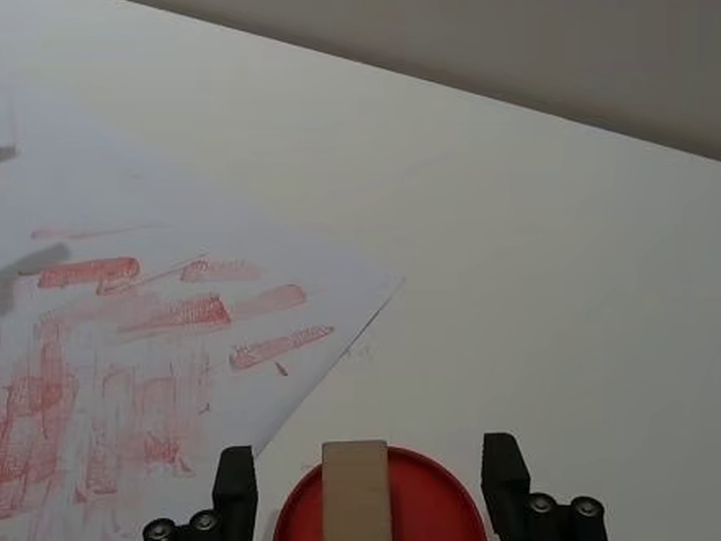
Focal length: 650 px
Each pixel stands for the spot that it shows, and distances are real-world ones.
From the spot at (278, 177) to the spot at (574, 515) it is 8.6 inches.
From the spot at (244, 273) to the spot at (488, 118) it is 6.2 inches.
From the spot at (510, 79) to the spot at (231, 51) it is 6.5 inches.
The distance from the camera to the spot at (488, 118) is 13.6 inches.
